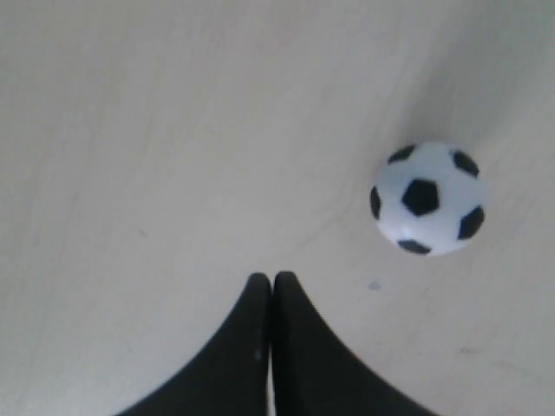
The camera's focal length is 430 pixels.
1. What is the depth value of pixel <48, 172> (cm)? Answer in JSON.
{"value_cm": 16}
2. Which is further into the scene, pixel <525, 123> or pixel <496, 401>? Answer in JSON.
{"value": "pixel <496, 401>"}
3. Let me check the distance from pixel <440, 215> to pixel <23, 122>. Measure in cm. Answer in JSON.
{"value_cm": 14}
4. Quick check: how far is pixel <390, 143> from pixel <525, 123> (cm)? Answer in JSON.
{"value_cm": 5}
5. If you stretched a string from pixel <496, 401> straight to pixel <143, 298>, how long would it be (cm)? Answer in JSON.
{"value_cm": 16}
6. Please report the distance between the lens and pixel <390, 143>. Measure in cm. Answer in JSON.
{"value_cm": 15}
7. Does pixel <440, 215> fall at a range of less than 7 cm from the camera? Answer in JSON.
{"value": false}
8. So how far away from us is pixel <23, 122> in this picture (cm)? Answer in JSON.
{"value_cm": 15}
